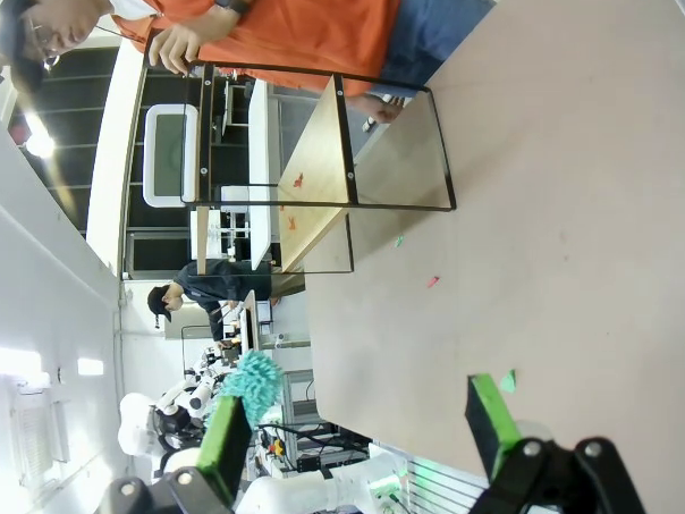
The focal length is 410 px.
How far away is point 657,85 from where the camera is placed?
25.0 centimetres

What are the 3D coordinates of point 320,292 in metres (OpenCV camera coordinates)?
(-0.062, 0.099, 1.143)

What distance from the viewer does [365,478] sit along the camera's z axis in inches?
37.41

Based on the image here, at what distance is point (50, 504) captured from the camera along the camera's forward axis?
1.998m

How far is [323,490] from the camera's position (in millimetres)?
908

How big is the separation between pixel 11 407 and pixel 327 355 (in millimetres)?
2330

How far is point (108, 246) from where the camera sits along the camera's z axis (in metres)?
4.589

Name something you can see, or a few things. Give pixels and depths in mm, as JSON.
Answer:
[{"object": "counter", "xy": [571, 213], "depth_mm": 362}]

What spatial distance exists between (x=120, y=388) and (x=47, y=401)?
7.765 feet

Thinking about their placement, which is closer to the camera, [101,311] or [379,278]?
[379,278]

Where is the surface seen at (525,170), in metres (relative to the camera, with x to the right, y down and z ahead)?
(0.206, -0.098, 0.420)

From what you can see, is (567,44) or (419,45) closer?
(567,44)

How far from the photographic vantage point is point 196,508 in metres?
0.081

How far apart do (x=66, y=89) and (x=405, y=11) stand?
225.59 inches

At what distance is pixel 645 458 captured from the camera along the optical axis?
10.12 inches

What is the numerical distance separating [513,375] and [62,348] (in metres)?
3.754

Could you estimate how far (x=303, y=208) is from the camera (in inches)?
27.13

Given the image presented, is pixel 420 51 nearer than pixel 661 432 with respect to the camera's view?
No
